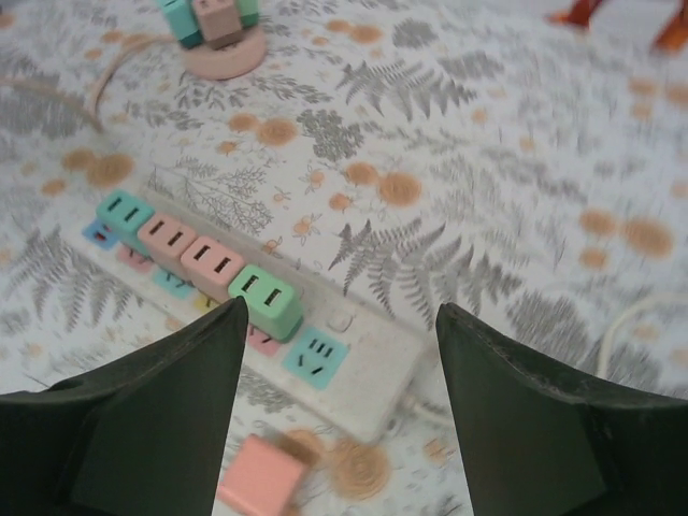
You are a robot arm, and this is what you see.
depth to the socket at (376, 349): 288 millimetres.
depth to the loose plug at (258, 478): 253 millimetres.
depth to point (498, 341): 104 millimetres.
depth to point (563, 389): 73 millimetres.
